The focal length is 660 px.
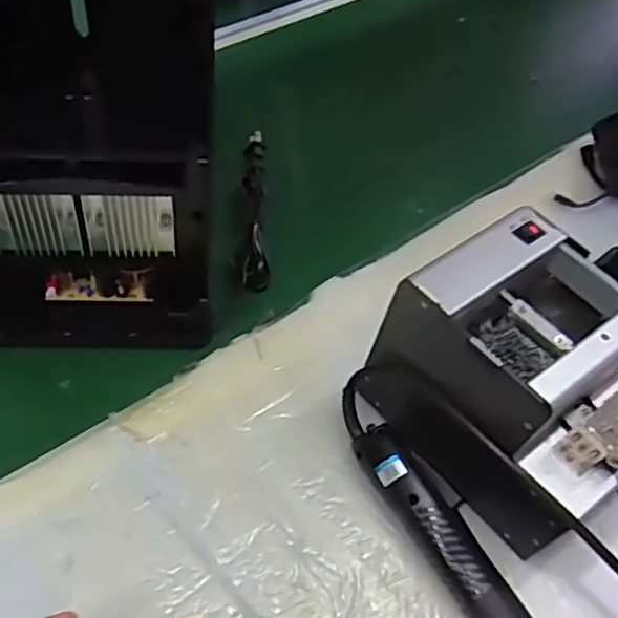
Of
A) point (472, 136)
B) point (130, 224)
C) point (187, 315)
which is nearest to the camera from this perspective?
point (130, 224)

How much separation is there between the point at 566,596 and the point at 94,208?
0.441 meters

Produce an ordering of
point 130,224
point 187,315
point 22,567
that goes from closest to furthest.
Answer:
point 22,567 < point 130,224 < point 187,315

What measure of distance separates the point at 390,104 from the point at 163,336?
711 mm

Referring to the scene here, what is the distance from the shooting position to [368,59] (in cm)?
111.9

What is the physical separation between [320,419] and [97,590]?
8.43 inches

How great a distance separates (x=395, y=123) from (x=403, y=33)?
134 mm

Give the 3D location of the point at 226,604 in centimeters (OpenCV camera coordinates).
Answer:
(-5.5, 20.0, 42.2)

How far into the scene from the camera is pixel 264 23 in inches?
37.58

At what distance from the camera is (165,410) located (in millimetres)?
506

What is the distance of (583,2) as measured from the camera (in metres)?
1.643

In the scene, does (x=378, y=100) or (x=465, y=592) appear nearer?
(x=465, y=592)

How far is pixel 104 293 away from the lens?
572 millimetres

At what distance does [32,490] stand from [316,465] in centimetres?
21.2

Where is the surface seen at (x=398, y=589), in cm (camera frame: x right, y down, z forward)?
(6.2, 19.5, 44.9)

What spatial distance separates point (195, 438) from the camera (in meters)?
0.496

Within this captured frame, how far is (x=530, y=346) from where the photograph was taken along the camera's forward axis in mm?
509

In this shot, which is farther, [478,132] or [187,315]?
[478,132]

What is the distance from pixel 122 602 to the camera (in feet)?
1.347

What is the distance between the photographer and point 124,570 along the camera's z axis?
424mm

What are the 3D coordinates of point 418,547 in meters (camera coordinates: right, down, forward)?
(0.077, 0.170, 0.463)

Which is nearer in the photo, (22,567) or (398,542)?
(22,567)
